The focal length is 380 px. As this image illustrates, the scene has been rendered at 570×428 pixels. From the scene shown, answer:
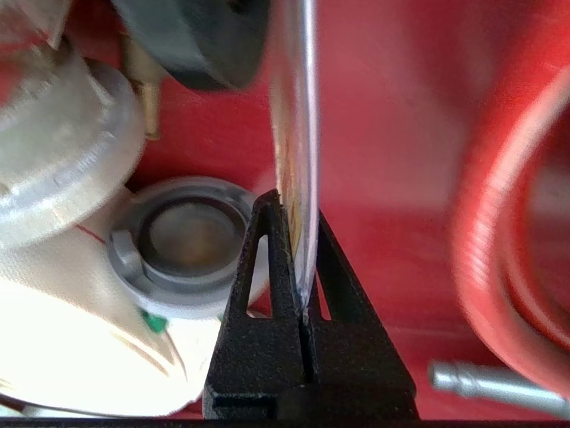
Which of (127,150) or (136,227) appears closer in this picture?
(127,150)

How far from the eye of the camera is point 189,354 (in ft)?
0.956

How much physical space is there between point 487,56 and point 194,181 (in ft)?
0.625

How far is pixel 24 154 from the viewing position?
5.24 inches

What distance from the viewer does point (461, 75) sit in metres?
0.212

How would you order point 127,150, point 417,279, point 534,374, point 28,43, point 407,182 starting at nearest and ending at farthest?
point 28,43, point 127,150, point 534,374, point 407,182, point 417,279

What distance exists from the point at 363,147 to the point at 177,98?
4.74 inches

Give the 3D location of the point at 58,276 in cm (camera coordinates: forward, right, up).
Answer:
(20.6, -12.7, -3.5)

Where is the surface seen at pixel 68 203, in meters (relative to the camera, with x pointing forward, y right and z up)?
(0.147, -0.086, 0.004)

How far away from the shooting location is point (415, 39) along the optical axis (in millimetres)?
198

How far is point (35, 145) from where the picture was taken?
0.441ft

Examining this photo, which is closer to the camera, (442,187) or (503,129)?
(503,129)

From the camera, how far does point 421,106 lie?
8.97 inches

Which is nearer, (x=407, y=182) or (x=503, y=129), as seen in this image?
(x=503, y=129)

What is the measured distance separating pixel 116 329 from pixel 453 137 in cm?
23.9

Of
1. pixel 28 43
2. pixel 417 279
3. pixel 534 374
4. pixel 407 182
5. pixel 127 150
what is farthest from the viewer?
pixel 417 279

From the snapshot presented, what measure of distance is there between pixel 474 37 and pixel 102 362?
1.013 ft

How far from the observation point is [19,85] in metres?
0.124

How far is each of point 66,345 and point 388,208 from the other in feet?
0.817

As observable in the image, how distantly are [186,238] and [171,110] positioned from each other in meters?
0.082

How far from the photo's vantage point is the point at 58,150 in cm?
14.0

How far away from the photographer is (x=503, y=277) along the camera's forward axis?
0.176 m

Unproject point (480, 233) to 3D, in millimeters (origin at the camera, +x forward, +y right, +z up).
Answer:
(147, 71, -7)
